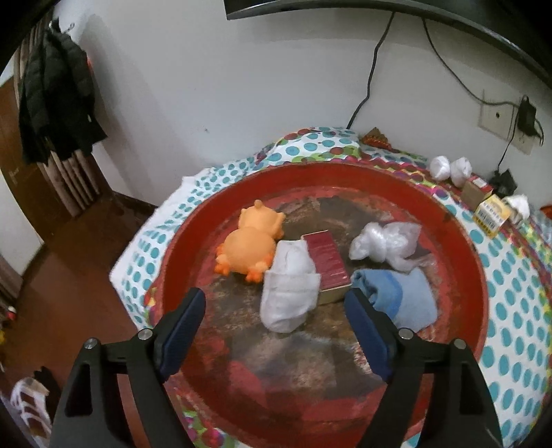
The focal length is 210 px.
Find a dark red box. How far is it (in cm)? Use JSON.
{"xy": [328, 265], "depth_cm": 17.6}
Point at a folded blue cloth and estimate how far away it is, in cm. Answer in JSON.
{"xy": [404, 296], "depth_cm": 13.0}
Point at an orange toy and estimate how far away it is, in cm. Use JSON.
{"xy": [250, 241], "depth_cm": 18.9}
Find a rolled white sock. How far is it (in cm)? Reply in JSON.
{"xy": [288, 286], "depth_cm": 14.7}
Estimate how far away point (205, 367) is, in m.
0.15
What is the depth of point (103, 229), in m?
1.42
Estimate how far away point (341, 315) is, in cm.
17.3
